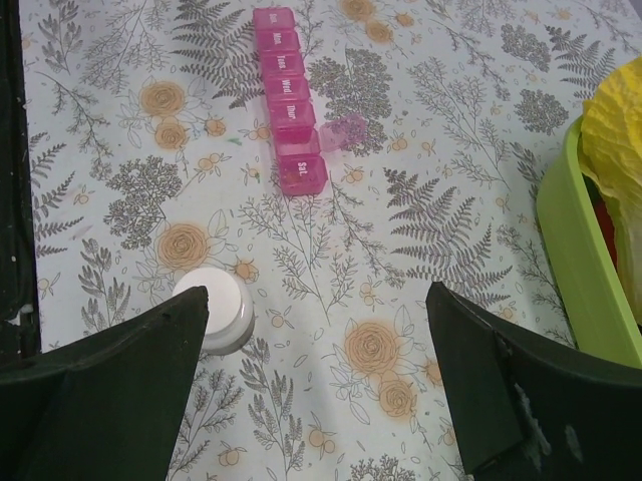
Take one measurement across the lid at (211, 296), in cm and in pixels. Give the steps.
Actual size ≈ 3.7 cm
Endpoints: (191, 271), (232, 321)
Apparent size = √((232 - 191)² + (321 - 271)²) = 65 px
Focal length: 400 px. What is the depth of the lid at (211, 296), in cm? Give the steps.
Depth = focal length · actual size / apparent size = 400 · 3.7 / 65 = 22.8 cm
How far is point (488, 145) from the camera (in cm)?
39.2
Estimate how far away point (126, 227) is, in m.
0.315
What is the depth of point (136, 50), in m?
0.374
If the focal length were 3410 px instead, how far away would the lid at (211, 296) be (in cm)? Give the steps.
Depth = focal length · actual size / apparent size = 3410 · 3.7 / 65 = 194.1 cm
